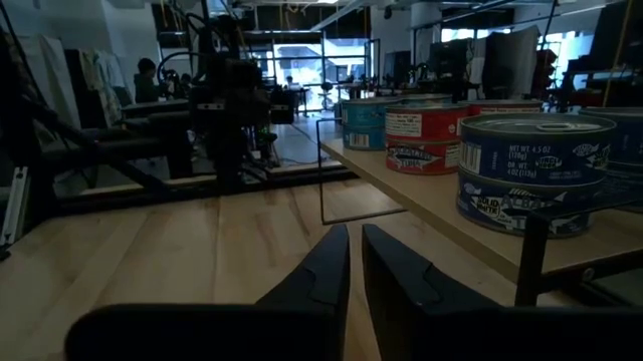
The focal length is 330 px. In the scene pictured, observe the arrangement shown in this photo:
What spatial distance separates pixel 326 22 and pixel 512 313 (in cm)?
493.6

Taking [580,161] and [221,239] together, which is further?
[221,239]

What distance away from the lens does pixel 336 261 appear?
7.7 cm

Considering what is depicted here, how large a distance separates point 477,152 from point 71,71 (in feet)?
16.20

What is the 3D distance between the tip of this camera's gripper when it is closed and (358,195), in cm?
59.4

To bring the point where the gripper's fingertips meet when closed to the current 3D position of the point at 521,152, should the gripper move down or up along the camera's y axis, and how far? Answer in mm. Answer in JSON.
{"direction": "up", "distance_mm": 35}

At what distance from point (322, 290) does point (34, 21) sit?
5.47 meters

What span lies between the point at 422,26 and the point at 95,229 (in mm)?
4666

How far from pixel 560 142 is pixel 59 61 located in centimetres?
481.9

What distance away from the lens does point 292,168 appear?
881 mm

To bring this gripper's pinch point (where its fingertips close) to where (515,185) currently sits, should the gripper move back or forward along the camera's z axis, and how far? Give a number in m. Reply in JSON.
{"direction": "forward", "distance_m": 0.077}

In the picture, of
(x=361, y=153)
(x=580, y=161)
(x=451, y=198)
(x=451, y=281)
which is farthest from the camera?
(x=361, y=153)

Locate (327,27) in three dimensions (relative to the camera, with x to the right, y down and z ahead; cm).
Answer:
(5.8, -216.4, 454.5)

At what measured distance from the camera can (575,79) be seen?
3.12m

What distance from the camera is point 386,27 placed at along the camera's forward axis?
14.996ft

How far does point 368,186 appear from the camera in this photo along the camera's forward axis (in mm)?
747

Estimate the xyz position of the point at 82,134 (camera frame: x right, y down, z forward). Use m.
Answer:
(-0.469, -0.093, 0.632)

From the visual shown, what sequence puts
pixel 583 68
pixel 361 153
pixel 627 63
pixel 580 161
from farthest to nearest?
pixel 583 68 → pixel 627 63 → pixel 361 153 → pixel 580 161

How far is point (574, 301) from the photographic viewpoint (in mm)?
348

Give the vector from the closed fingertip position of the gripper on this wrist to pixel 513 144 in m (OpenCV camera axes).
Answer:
(0.097, -0.040, 0.074)

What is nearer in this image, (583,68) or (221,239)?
(221,239)

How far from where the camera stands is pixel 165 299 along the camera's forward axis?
0.39 m

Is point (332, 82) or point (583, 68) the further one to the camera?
point (332, 82)

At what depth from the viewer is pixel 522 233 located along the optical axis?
0.19 m

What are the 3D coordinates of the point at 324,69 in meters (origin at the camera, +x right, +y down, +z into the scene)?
(0.016, -1.553, 4.496)

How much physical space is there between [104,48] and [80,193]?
4.66 meters

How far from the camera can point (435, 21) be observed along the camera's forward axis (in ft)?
14.31
